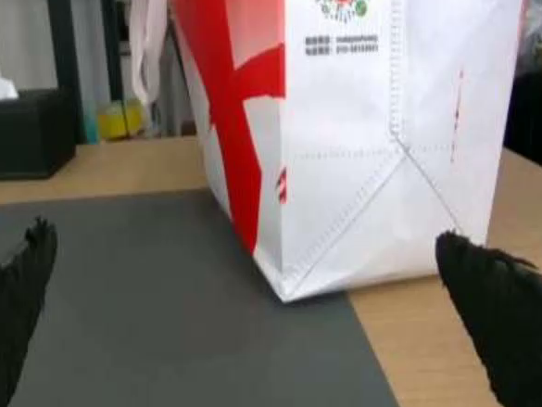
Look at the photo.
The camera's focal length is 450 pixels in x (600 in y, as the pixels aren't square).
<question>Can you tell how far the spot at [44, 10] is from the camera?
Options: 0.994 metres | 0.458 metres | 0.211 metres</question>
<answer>0.994 metres</answer>
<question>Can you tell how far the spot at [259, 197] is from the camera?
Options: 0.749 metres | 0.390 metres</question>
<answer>0.390 metres</answer>
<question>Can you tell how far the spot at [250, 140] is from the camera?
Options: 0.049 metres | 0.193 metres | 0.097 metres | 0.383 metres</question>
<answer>0.383 metres</answer>
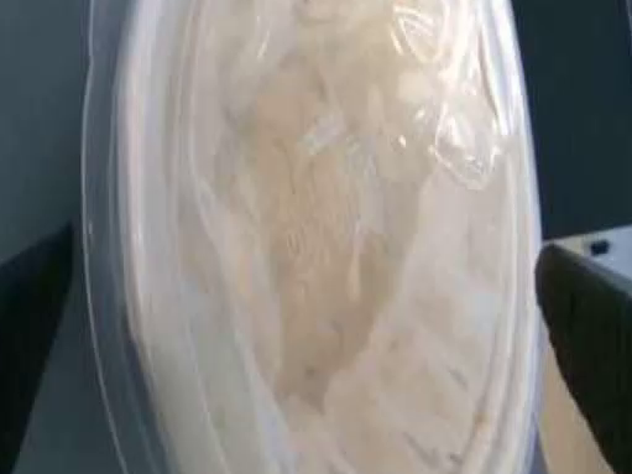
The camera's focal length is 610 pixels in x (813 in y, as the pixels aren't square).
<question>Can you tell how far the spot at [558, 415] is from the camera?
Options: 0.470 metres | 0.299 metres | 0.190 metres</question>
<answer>0.470 metres</answer>
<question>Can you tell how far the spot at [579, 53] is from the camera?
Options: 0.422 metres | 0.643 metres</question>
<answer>0.422 metres</answer>
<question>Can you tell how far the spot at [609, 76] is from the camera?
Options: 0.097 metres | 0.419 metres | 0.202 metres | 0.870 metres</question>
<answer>0.419 metres</answer>
